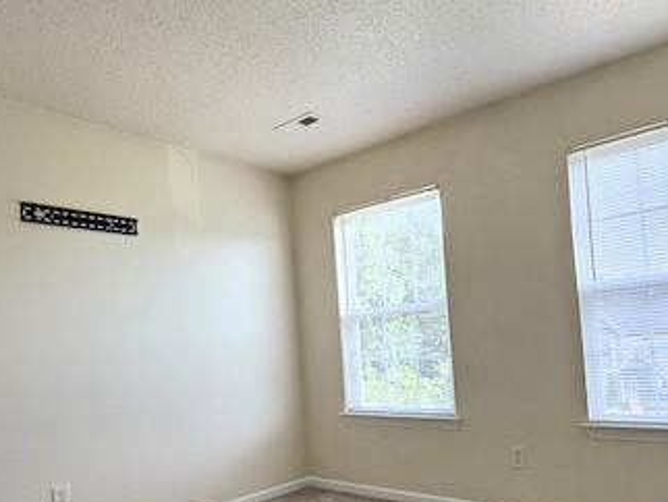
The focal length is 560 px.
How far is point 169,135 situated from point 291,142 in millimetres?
800

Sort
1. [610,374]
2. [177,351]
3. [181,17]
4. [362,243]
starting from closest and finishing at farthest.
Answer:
[181,17]
[610,374]
[177,351]
[362,243]

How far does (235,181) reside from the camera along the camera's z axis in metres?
4.20

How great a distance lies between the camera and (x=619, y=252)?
3.01 m

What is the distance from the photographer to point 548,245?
324cm

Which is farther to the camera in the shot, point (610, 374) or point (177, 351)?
point (177, 351)

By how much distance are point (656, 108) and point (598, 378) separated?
1.39 m

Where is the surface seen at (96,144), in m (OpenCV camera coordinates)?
(-1.41, -0.60, 3.42)

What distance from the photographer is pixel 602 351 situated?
3.00 m

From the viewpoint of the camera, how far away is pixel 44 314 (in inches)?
118

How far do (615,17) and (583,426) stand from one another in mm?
1995

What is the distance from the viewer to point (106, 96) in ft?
10.2

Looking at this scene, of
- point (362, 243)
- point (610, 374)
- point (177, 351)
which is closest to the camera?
point (610, 374)

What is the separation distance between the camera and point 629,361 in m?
2.91

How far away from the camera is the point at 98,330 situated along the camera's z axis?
10.5 feet

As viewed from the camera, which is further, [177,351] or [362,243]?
[362,243]

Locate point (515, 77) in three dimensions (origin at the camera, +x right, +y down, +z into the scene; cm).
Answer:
(98, -90, 325)

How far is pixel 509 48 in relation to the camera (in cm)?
294

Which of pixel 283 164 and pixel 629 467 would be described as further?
pixel 283 164

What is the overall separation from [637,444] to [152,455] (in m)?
2.72

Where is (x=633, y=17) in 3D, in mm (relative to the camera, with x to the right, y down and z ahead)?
(1342, -1015, 2746)

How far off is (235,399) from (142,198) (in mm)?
1476

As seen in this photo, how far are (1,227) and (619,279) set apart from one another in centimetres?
323
